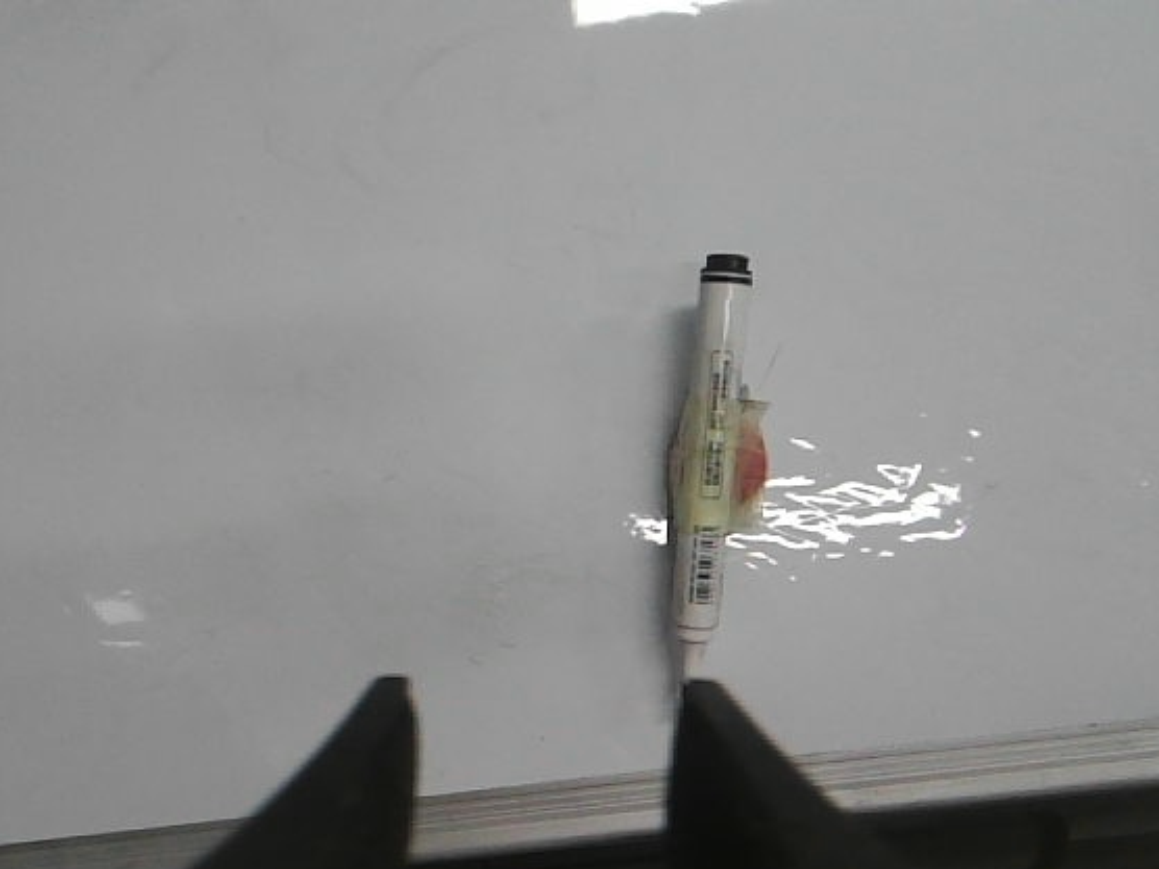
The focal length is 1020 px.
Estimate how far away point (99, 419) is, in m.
0.33
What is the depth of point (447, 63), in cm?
32.5
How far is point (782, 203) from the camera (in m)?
0.33
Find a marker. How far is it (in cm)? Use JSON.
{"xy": [703, 457], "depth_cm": 30.3}
